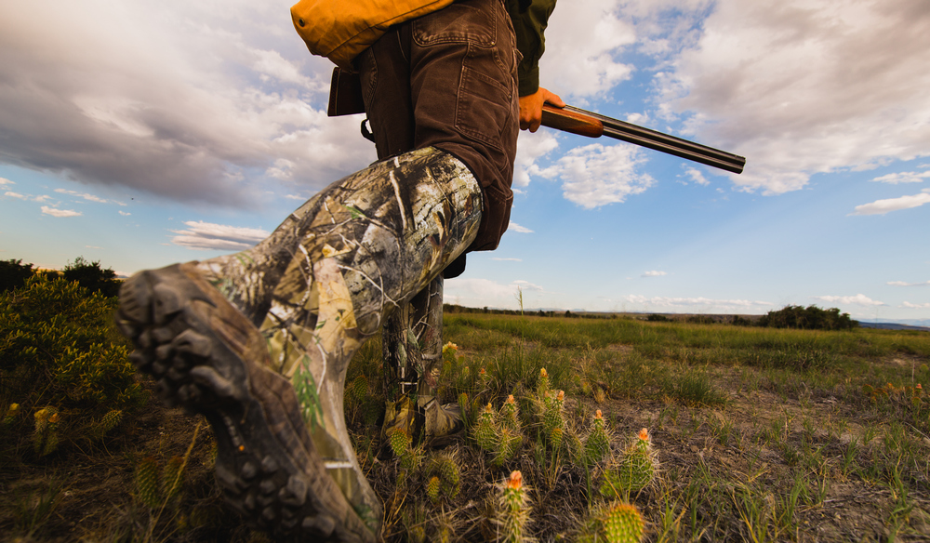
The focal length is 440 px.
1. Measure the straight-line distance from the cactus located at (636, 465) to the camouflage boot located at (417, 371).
They're about 50.2 centimeters apart.
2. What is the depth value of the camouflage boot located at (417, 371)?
It's 104.3 centimeters away.
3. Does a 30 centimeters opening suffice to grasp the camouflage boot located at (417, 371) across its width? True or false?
true
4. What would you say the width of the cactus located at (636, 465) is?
Looks like 6.7 centimeters.
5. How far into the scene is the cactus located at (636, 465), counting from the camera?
I'd say 81.6 centimeters.
